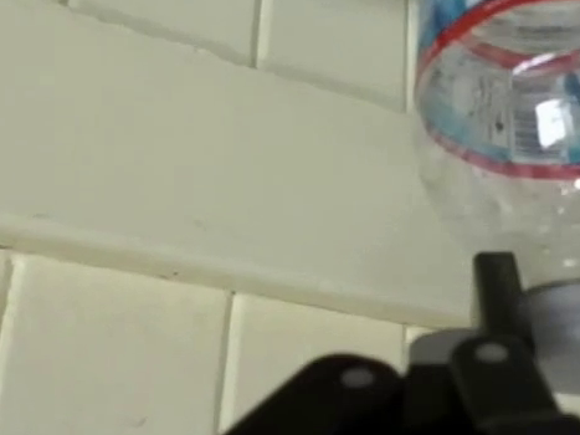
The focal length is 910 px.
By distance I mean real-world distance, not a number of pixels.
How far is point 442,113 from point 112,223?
0.195 metres

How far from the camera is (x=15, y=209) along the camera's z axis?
0.343 m

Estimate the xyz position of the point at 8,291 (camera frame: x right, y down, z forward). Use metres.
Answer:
(-0.100, 0.027, 0.346)

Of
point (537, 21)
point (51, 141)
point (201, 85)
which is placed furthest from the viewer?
point (201, 85)

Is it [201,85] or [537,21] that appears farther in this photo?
[201,85]

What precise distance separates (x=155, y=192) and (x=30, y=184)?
1.79 inches

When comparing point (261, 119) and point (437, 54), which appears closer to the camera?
point (437, 54)

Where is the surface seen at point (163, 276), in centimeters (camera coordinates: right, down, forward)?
(-4.9, 2.3, 37.1)

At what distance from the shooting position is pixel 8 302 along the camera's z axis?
1.130 ft

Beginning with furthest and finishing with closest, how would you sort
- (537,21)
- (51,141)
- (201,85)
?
(201,85)
(51,141)
(537,21)

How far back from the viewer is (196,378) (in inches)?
14.23

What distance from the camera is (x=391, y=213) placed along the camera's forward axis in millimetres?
410

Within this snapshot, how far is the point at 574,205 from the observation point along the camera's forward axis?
0.171 m

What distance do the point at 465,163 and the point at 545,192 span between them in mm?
18

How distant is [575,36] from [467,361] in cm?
8.2

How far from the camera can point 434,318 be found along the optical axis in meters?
0.403

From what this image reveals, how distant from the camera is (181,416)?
35.3cm

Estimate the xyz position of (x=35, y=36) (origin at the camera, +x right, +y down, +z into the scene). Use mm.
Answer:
(-97, -70, 371)

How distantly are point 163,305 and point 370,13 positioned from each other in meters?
0.194

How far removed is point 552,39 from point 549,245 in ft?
0.135

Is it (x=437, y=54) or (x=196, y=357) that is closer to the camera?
(x=437, y=54)

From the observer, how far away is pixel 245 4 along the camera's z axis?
1.434ft

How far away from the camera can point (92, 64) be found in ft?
1.236
